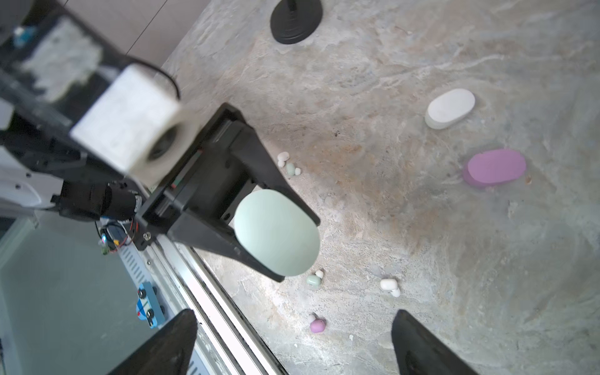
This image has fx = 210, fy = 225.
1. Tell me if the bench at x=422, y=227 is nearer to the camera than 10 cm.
No
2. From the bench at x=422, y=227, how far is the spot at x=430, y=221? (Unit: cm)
About 1.4 cm
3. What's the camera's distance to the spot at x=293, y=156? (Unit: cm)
About 38.8 cm
